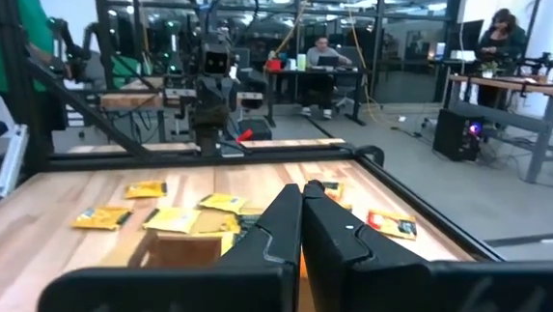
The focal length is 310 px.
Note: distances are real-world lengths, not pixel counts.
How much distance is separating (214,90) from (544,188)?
331.5 centimetres

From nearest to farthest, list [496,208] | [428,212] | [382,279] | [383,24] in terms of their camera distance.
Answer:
1. [382,279]
2. [428,212]
3. [496,208]
4. [383,24]

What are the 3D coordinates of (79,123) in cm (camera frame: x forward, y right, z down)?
(169.7, -107.7, -18.0)

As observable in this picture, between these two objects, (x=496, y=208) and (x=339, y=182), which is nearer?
(x=339, y=182)

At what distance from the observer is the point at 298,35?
463.0 centimetres

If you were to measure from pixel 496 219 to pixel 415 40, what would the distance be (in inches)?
135.36

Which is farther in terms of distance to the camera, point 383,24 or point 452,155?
point 383,24

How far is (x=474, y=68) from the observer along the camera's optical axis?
11.978 ft

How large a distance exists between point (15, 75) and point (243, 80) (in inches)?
17.58

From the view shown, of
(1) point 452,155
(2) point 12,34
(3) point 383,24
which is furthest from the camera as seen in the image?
(3) point 383,24

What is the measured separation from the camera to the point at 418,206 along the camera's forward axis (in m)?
0.558

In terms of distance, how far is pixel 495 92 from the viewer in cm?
328.5

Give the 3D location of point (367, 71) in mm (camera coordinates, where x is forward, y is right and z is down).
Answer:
(4432, 1286, -1193)

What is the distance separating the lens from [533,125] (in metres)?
2.887

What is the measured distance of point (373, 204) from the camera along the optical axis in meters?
0.578

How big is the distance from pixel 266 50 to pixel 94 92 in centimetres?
330.3

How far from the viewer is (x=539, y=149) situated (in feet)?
9.374

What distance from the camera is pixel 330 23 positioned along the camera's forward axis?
4.645m

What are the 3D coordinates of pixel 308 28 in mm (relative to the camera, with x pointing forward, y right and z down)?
(4644, 475, -1904)

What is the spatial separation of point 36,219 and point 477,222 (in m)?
2.482

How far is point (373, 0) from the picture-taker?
4.623 m

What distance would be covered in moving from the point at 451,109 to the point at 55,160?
3.675 metres

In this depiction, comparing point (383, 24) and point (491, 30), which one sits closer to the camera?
point (491, 30)
